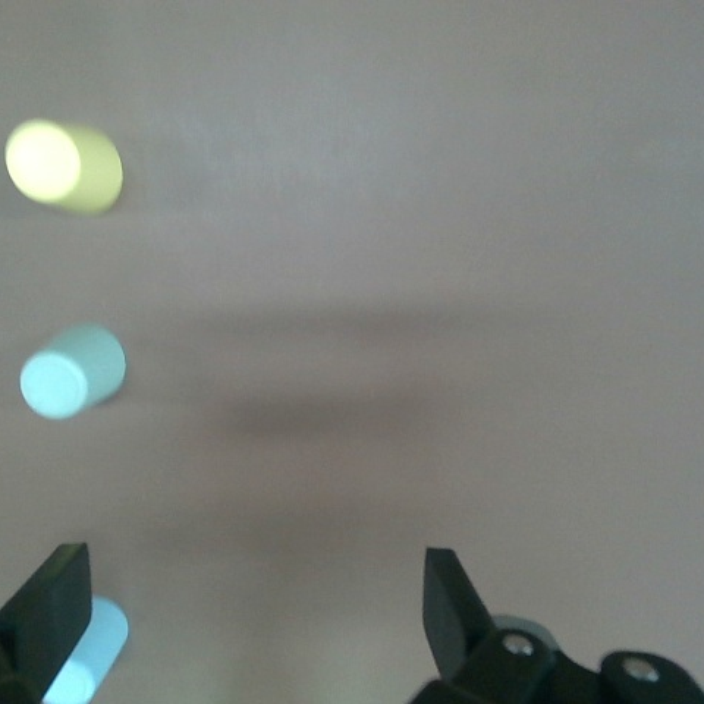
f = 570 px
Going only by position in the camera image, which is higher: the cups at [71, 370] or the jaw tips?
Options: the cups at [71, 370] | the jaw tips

the cups at [71, 370]

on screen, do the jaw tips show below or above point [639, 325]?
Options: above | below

below

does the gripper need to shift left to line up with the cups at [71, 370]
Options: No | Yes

Yes

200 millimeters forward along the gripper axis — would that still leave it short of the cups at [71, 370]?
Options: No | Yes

Yes

